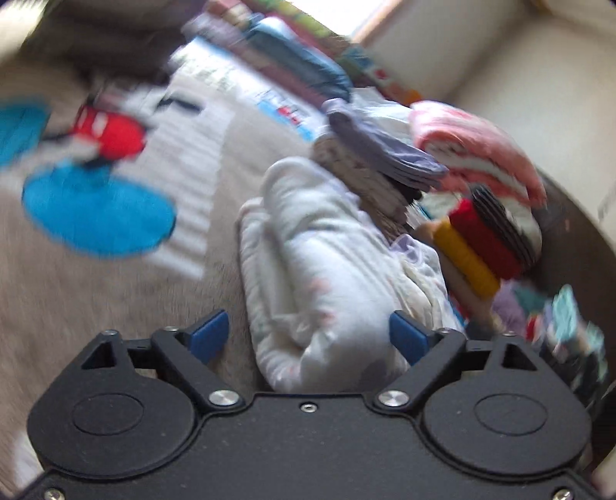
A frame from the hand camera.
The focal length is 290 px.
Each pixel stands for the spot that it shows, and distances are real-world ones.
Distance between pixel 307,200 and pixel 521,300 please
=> Between pixel 307,200 and pixel 521,300, the distance is 85.0 cm.
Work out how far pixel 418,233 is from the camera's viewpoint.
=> The depth of pixel 418,233 is 56.0 cm.
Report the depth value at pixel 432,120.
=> Relative to the camera, pixel 432,120 sits at a depth of 92.4 cm.
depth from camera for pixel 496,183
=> Measured from the camera, pixel 496,183 is 86.9 cm away.
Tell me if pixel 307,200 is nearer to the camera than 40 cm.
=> yes
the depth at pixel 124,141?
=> The depth of pixel 124,141 is 20.2 cm.
